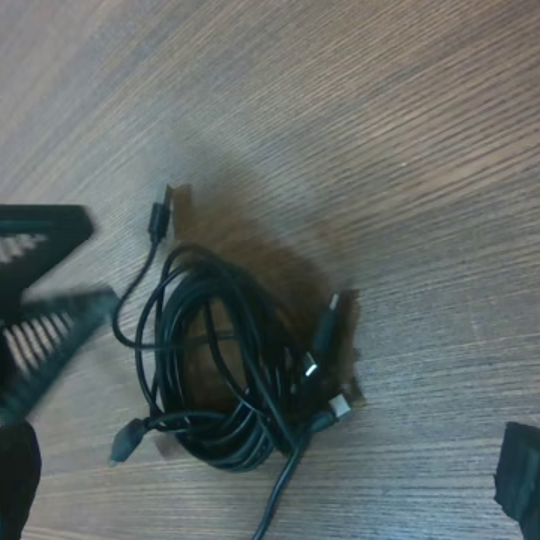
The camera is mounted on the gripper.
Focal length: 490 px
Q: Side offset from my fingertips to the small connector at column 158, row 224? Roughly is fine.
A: 0.07 meters left.
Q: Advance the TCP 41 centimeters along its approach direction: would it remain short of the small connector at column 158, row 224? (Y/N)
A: N.
